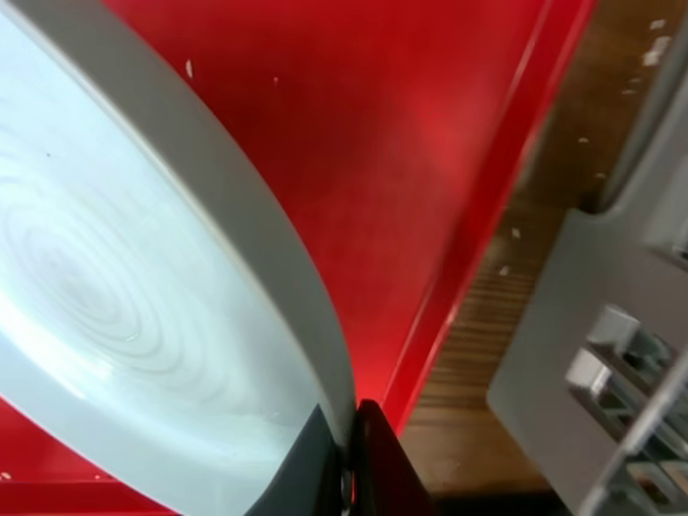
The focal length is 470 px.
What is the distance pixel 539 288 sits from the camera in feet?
0.980

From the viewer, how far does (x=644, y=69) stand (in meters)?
0.247

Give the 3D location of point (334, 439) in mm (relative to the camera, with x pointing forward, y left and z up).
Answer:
(76, 2, -30)

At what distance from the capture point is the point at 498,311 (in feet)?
1.001

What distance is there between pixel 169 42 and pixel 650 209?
239 mm

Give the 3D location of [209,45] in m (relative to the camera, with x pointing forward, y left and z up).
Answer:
(0.200, 0.058, 0.091)

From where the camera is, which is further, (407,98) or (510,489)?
(510,489)

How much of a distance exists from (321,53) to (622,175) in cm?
17.9

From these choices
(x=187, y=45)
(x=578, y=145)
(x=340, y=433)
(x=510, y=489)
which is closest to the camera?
(x=340, y=433)

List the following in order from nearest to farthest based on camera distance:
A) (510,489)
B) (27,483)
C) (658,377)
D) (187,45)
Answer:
(187,45) → (658,377) → (27,483) → (510,489)

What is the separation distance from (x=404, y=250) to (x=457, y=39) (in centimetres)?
11.2

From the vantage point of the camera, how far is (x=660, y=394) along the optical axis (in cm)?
22.4

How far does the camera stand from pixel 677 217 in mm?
221

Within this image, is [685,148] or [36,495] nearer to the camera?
[685,148]

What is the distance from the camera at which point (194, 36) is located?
19.7 cm

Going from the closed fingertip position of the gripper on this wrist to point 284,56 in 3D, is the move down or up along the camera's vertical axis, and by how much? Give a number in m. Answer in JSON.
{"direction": "up", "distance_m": 0.124}

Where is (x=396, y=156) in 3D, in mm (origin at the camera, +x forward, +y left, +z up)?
(240, -27, 52)

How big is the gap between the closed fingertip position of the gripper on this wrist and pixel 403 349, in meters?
0.212

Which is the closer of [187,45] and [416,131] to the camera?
[187,45]

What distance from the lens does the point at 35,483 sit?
11.43 inches

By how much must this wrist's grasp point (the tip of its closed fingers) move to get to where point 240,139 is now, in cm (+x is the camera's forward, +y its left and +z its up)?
(12.5, 5.0, 9.0)

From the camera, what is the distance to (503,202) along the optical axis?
25.3 cm

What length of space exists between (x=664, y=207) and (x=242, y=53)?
0.213 metres

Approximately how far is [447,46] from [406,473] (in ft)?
0.683

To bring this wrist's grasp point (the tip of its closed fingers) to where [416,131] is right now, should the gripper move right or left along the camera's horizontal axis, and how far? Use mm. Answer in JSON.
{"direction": "right", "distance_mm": 36}

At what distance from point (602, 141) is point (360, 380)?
0.677 feet

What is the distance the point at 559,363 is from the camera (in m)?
0.281
